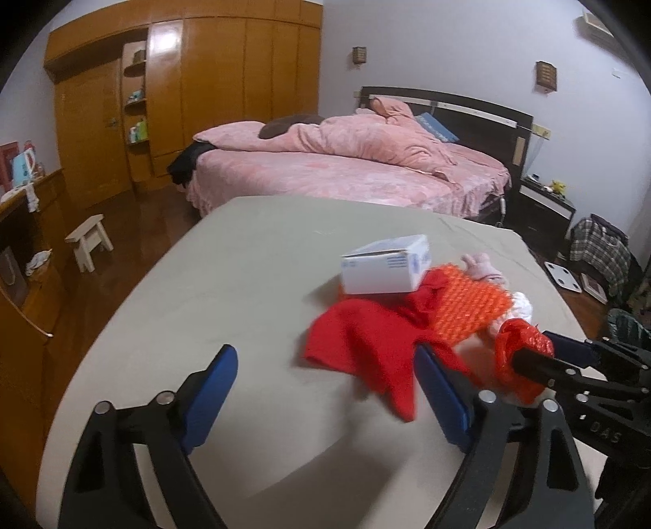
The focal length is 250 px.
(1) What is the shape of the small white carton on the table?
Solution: The small white carton is a rectangular box.
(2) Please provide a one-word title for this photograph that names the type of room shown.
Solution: Bedroom
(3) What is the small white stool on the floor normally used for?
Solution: Sitting on
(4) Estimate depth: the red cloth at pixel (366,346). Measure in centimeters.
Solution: 16.5 cm
